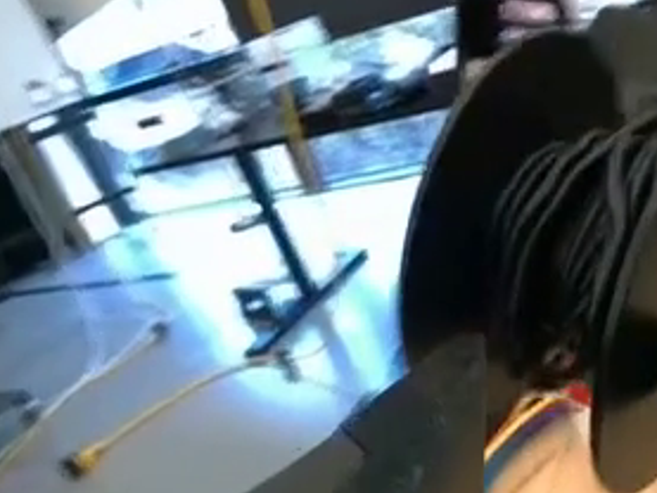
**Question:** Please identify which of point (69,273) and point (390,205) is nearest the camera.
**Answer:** point (390,205)

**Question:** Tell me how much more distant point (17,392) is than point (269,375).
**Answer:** approx. 0.45 meters

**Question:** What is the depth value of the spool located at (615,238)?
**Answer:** approx. 0.10 meters

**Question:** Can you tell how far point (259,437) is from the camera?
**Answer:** approx. 2.37 meters

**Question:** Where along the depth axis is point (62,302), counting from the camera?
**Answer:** approx. 4.29 meters

